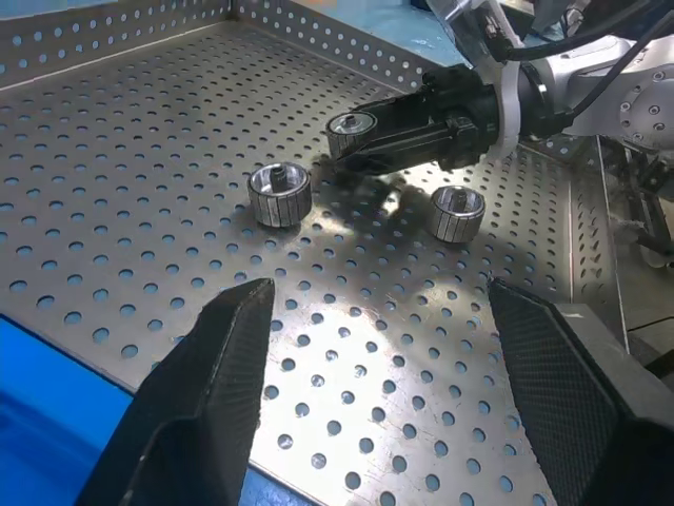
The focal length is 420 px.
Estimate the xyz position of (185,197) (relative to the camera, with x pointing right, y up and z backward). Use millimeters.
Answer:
(-91, 34, -249)

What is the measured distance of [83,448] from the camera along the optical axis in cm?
9.7

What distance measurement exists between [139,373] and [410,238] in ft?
0.580

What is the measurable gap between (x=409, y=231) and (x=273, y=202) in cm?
9.7

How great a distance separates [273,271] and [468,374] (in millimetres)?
115

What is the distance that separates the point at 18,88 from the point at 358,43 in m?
0.305

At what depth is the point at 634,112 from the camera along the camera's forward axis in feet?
0.821

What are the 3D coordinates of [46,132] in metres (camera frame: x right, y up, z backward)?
(-0.184, 0.077, -0.259)

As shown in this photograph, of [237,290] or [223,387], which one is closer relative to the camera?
[223,387]

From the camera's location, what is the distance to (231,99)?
1.122 feet

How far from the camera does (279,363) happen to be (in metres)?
0.188

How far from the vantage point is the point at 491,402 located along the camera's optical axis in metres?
0.201

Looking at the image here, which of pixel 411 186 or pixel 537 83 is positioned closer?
pixel 537 83

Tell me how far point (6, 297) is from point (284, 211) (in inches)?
5.36

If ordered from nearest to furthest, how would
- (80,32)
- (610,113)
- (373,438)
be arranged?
1. (373,438)
2. (610,113)
3. (80,32)

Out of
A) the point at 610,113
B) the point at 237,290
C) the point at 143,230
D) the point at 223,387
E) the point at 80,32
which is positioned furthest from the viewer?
the point at 80,32

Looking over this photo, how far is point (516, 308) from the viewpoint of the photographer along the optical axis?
0.090 m

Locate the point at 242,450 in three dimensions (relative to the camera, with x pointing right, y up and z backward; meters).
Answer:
(-0.017, -0.036, -0.076)

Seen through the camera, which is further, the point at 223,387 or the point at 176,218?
the point at 176,218

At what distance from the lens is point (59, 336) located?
6.76 inches

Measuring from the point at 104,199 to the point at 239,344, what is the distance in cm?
19.8

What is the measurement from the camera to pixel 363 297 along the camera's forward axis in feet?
0.746

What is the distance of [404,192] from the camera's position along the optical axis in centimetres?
31.0
